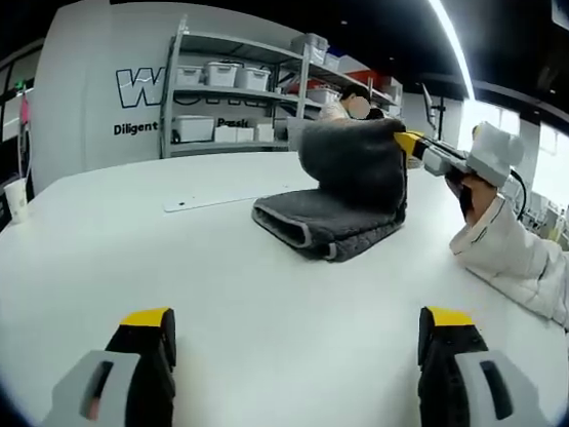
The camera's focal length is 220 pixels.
**Question:** How much farther into the scene does the spot at (170, 204) lie than the spot at (193, 259)?
**Answer:** Just about 126 mm.

**Question:** If you measured from the camera, would the spot at (381, 363) or the spot at (257, 103) be closer?
**Answer:** The spot at (381, 363), I think.

**Question:** Tell me whether the spot at (232, 142) is closer to the camera than the spot at (390, 171).
**Answer:** no

**Question:** Work out how far the spot at (296, 362) is from the camera's viewpoint.
**Answer:** Its depth is about 113 mm.

**Question:** How far is the spot at (381, 363) away from the spot at (170, 204)?
**Answer:** Best guess: 362 mm.

